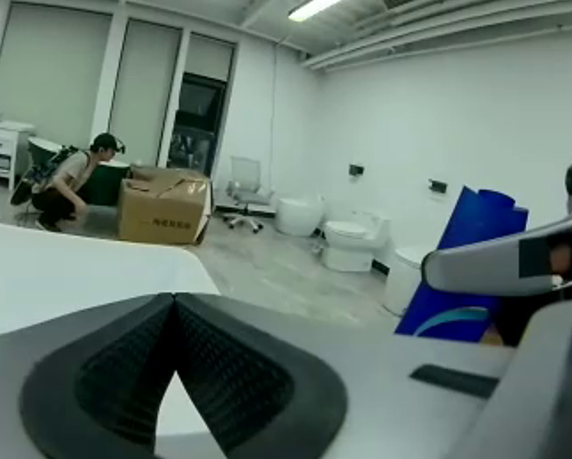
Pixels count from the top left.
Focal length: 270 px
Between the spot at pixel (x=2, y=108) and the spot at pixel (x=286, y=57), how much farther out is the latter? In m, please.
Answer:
About 1.89 m.
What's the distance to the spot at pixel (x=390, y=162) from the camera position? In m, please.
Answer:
Looks like 3.31 m.
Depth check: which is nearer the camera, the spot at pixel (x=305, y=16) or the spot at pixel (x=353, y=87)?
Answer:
The spot at pixel (x=305, y=16) is closer.
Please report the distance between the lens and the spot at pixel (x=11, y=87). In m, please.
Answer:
Its depth is about 1.89 m.
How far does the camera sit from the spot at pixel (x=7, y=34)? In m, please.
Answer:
Approximately 1.59 m.
